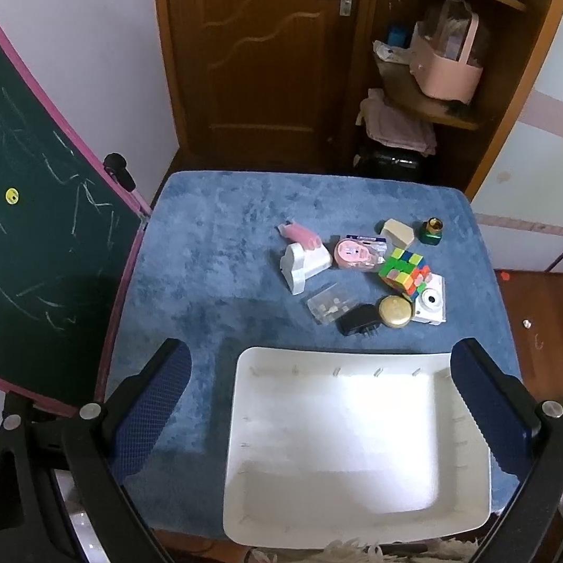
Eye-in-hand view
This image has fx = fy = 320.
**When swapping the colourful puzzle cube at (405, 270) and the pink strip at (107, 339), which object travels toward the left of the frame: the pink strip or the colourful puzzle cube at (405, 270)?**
the colourful puzzle cube

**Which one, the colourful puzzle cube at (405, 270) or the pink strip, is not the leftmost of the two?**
the colourful puzzle cube

